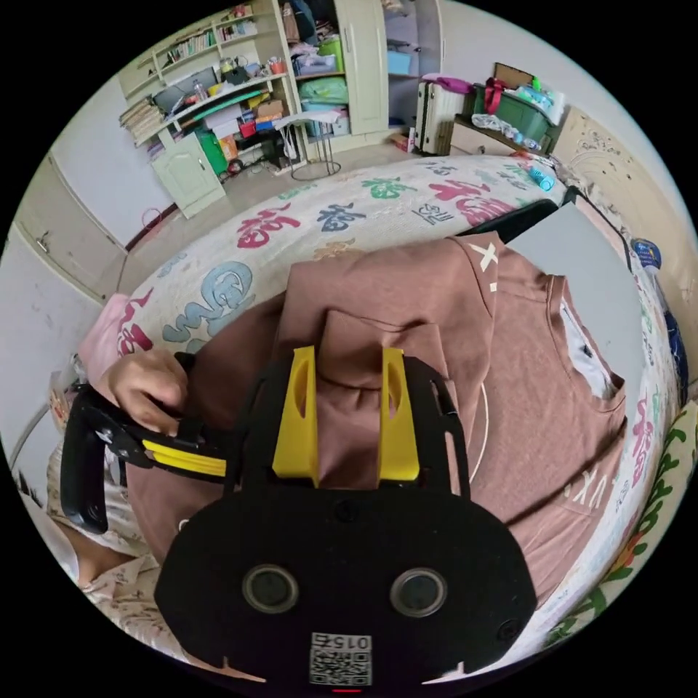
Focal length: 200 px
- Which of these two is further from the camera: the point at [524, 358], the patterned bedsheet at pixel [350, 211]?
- the patterned bedsheet at pixel [350, 211]
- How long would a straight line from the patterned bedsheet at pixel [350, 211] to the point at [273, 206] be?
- Just about 0.179 m.
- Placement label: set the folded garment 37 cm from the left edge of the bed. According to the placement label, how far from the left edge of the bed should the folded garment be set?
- The label states that the folded garment should be set 37 cm from the left edge of the bed.
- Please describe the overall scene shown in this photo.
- The photo offers a wide fisheye view of a bedroom, with a black and yellow gripper held over brownish-pink clothing on a bed. The bed is covered with a white sheet bearing colorful characters. In the background there are shelves, a desk, cabinets, a suitcase and various stored belongings.
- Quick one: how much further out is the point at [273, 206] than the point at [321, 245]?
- 0.066 m farther.
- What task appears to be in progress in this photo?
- A person appears to be using a hand-held gripper to fold or arrange a garment on a bed.
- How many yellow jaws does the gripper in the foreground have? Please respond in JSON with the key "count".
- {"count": 2}
